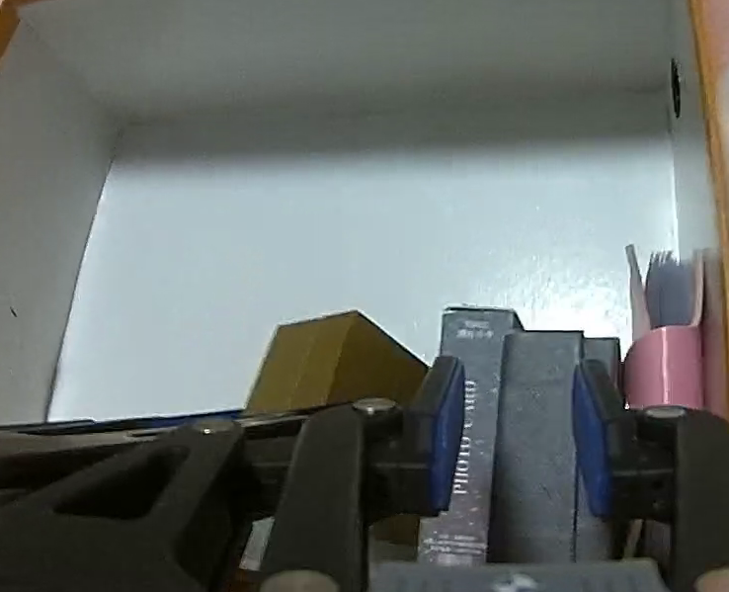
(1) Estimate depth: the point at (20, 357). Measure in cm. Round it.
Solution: 33 cm
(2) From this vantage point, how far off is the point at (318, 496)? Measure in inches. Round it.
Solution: 3 in
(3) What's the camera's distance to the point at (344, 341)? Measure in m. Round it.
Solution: 0.23 m
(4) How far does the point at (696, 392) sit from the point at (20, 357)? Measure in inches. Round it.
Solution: 11 in
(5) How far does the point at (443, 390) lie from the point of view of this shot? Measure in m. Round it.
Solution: 0.11 m
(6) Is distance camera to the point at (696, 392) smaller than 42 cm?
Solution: yes
